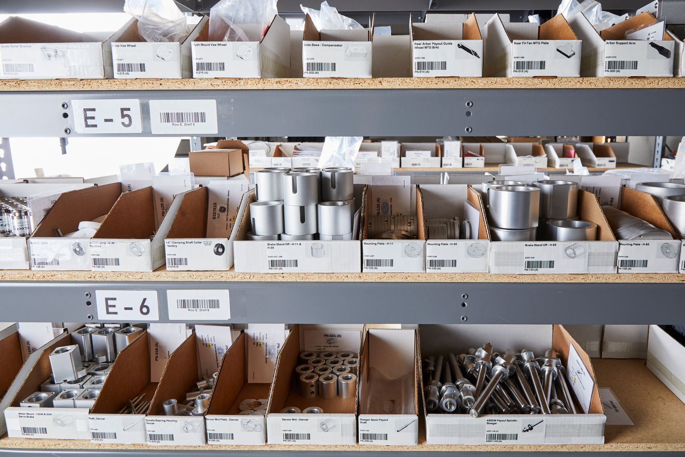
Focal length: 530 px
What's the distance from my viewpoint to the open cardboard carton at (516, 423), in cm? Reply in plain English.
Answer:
The open cardboard carton at (516, 423) sits 85.4 cm from the camera.
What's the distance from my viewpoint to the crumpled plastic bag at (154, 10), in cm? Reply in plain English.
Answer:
The crumpled plastic bag at (154, 10) sits 86.3 cm from the camera.
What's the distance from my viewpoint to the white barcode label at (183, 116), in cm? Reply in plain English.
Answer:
The white barcode label at (183, 116) sits 80.1 cm from the camera.
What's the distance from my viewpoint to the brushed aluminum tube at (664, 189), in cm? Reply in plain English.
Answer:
The brushed aluminum tube at (664, 189) sits 94.9 cm from the camera.
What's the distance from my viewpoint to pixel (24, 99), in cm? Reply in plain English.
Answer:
Pixel (24, 99) sits 79.9 cm from the camera.
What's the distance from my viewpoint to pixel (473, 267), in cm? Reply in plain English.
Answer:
Pixel (473, 267) sits 83.1 cm from the camera.
